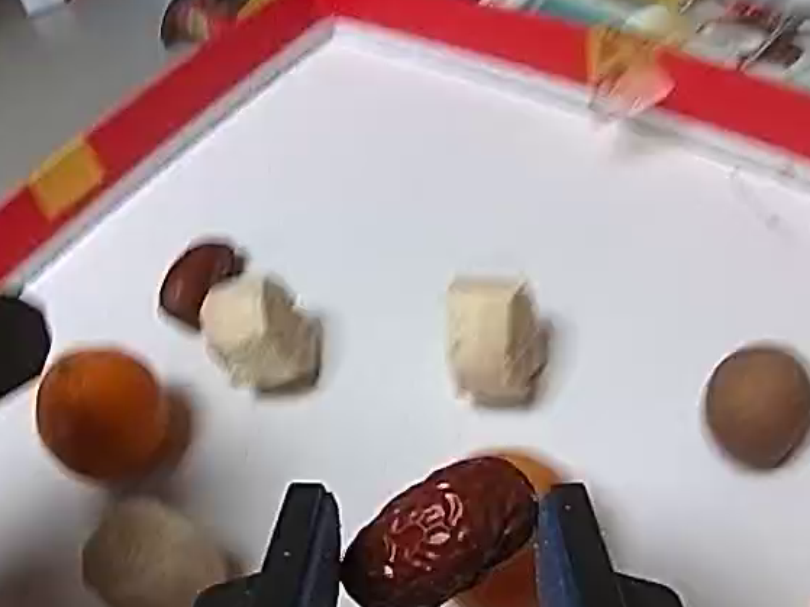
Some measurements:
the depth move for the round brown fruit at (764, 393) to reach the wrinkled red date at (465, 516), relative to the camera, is closer
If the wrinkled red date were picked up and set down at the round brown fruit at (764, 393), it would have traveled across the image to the right.
